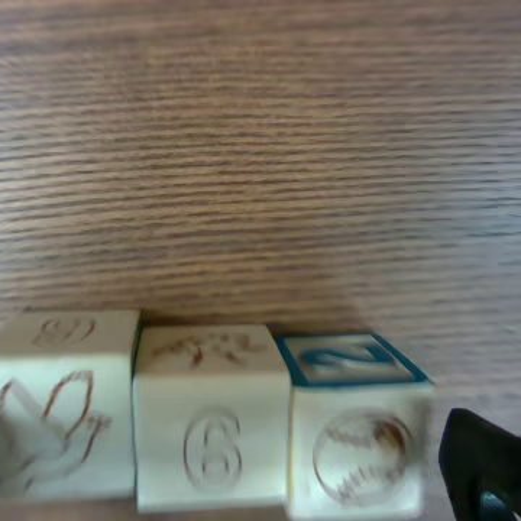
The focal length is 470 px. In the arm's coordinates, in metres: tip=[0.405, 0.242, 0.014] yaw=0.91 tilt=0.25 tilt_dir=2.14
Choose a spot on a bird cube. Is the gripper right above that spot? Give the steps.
Bird cube: at (212, 382)
Spot straight below the gripper: (214, 431)
Gap right in the picture ≈ -0.001 m
Gap up in the picture ≈ 0.013 m
Picture right, in the arm's axes = (cos(yaw), sin(yaw)) = (cos(0.91), sin(0.91)) = (0.614, 0.790)
Picture up, in the arm's axes = (-sin(yaw), cos(yaw)) = (-0.790, 0.614)
Move = gap right × picture right + gap up × picture up = -0.001 × (0.614, 0.790) + 0.013 × (-0.790, 0.614) = (-0.011, 0.007) m
Target = tip + move = (0.405, 0.242) + (-0.011, 0.007) = (0.394, 0.249) m
Length of the move = √((-0.011)² + 0.007²) = 0.013 m
Lined up (within 0.02 m)? 0.013 < 0.02, so yes
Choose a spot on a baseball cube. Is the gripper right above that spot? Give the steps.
Baseball cube: at (362, 391)
Spot straight below the gripper: (214, 431)
Gap right in the picture ≈ 0.028 m
Gap up in the picture ≈ 0.010 m
Picture right, in the arm's axes = (cos(yaw), sin(yaw)) = (cos(0.91), sin(0.91)) = (0.614, 0.790)
Picture up, in the arm's axes = (-sin(yaw), cos(yaw)) = (-0.790, 0.614)
Move = gap right × picture right + gap up × picture up = 0.028 × (0.614, 0.790) + 0.010 × (-0.790, 0.614) = (0.009, 0.028) m
Target = tip + move = (0.405, 0.242) + (0.009, 0.028) = (0.414, 0.270) m
Length of the move = √(0.009² + 0.028²) = 0.029 m
Lined up (within 0.02 m)? 0.029 ≥ 0.02, so no
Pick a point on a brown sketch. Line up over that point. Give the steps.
Brown sketch: at (51, 436)
Spot straight below the gripper: (214, 431)
Gap right in the picture ≈ -0.032 m
Gap up in the picture ≈ 0.002 m
Picture right, in the arm's axes = (cos(yaw), sin(yaw)) = (cos(0.91), sin(0.91)) = (0.614, 0.790)
Picture up, in the arm's axes = (-sin(yaw), cos(yaw)) = (-0.790, 0.614)
Move = gap right × picture right + gap up × picture up = -0.032 × (0.614, 0.790) + 0.002 × (-0.790, 0.614) = (-0.021, -0.024) m
Target = tip + move = (0.405, 0.242) + (-0.021, -0.024) = (0.384, 0.218) m
Length of the move = √((-0.021)² + (-0.024)²) = 0.032 m
Lined up before the move (within 0.02 m)? 0.032 ≥ 0.02, so no
